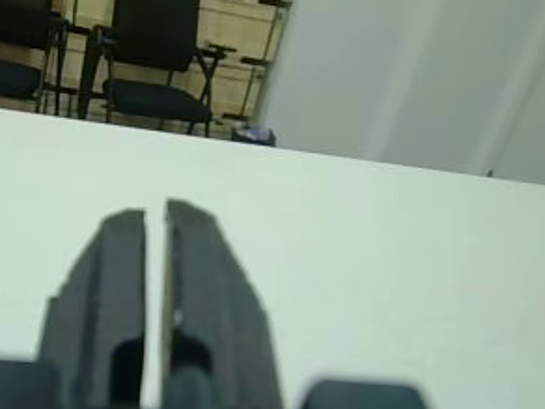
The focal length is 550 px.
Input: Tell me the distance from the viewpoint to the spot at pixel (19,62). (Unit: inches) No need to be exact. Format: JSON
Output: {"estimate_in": 102}
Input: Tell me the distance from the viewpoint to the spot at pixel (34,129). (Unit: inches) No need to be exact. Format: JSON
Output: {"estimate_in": 20}
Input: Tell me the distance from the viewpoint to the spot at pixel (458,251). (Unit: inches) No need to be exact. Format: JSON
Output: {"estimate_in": 20}
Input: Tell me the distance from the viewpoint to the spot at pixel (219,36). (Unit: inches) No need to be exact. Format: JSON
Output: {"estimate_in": 117}
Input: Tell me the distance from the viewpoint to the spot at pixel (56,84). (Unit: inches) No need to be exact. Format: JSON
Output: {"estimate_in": 103}
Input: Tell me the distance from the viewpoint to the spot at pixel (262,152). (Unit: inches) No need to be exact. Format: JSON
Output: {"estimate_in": 25}
